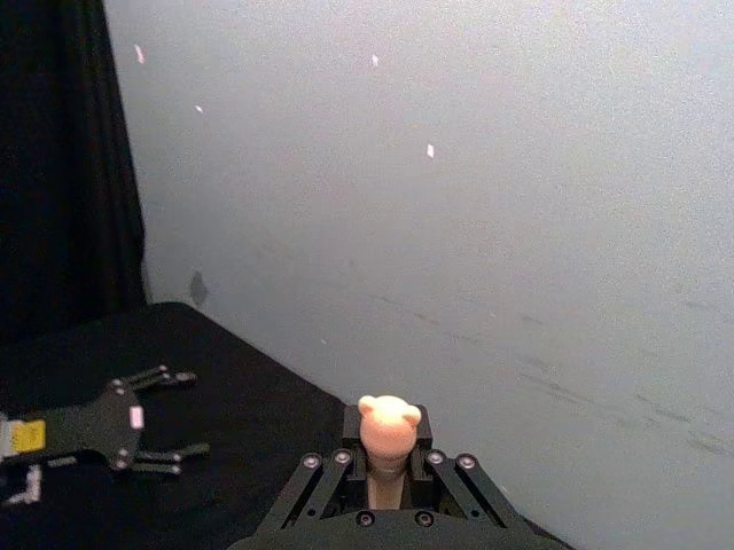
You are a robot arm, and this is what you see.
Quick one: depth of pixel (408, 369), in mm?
549

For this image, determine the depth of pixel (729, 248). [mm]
316

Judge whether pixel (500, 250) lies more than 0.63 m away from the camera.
No

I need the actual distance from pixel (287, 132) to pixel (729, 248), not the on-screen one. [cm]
47.7

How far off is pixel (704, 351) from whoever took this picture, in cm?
34.3

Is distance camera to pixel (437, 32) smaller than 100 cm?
Yes

